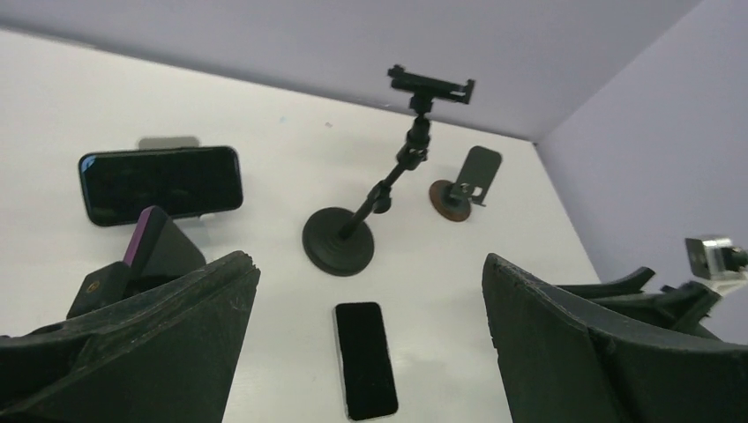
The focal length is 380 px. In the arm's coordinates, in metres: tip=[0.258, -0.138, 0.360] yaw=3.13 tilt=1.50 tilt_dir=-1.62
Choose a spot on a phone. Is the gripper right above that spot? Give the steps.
Phone: pixel (183, 180)
Where the gripper would land: (242, 396)
Gap right in the picture ≈ -0.115 m
Gap up in the picture ≈ 0.191 m
Picture right, in the arm's axes = (cos(yaw), sin(yaw)) = (cos(3.13), sin(3.13)) = (-1.000, 0.012)
Picture up, in the arm's axes = (-sin(yaw), cos(yaw)) = (-0.012, -1.000)
Move = gap right × picture right + gap up × picture up = -0.115 × (-1.000, 0.012) + 0.191 × (-0.012, -1.000) = (0.113, -0.192) m
New position = tip + move = (0.258, -0.138) + (0.113, -0.192) = (0.371, -0.330) m
Distance to move = √(0.113² + (-0.192)²) = 0.223 m
Lined up (within 0.02 m)? 0.223 ≥ 0.02, so no
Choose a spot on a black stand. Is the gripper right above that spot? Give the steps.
Black stand: pixel (336, 237)
Where the gripper would land: (242, 396)
Gap right in the picture ≈ 0.088 m
Gap up in the picture ≈ 0.219 m
Picture right, in the arm's axes = (cos(yaw), sin(yaw)) = (cos(3.13), sin(3.13)) = (-1.000, 0.012)
Picture up, in the arm's axes = (-sin(yaw), cos(yaw)) = (-0.012, -1.000)
Move = gap right × picture right + gap up × picture up = 0.088 × (-1.000, 0.012) + 0.219 × (-0.012, -1.000) = (-0.091, -0.218) m
New position = tip + move = (0.258, -0.138) + (-0.091, -0.218) = (0.167, -0.356) m
Distance to move = √((-0.091)² + (-0.218)²) = 0.236 m
Lined up (within 0.02 m)? 0.236 ≥ 0.02, so no
